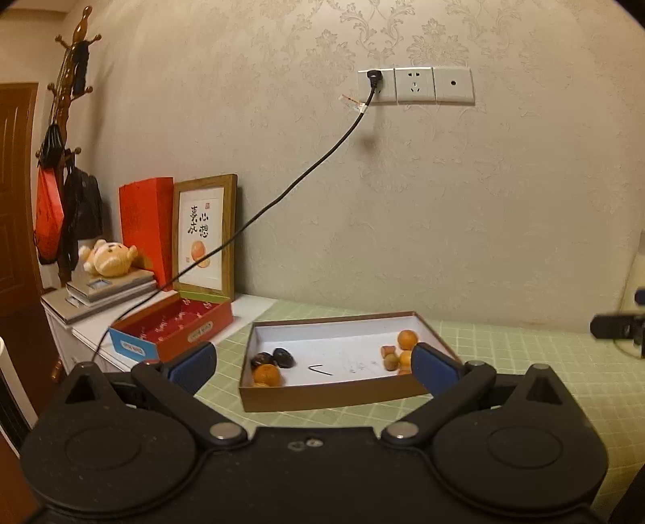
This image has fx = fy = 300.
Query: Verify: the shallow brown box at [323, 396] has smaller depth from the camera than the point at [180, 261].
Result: yes
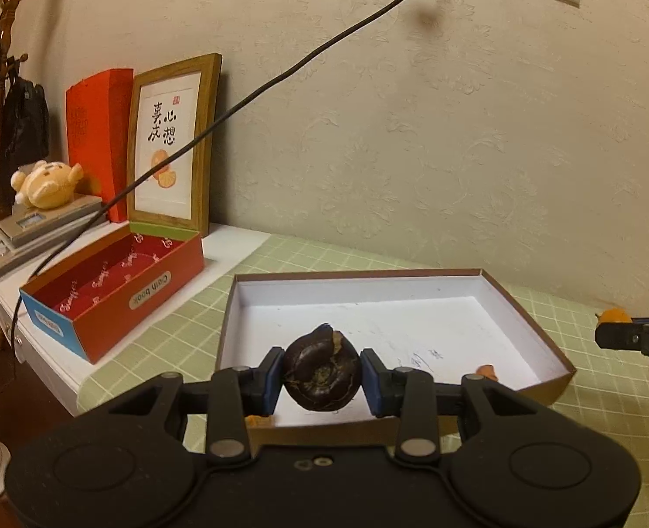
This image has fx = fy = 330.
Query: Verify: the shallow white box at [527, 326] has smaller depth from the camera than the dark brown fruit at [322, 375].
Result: no
